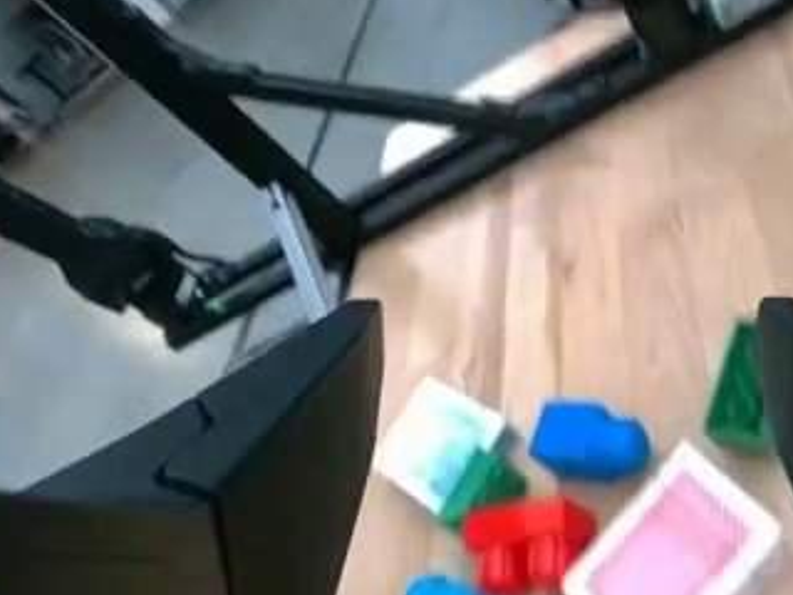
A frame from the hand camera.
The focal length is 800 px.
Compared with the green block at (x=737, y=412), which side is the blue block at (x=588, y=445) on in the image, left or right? left
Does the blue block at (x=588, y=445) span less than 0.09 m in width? yes
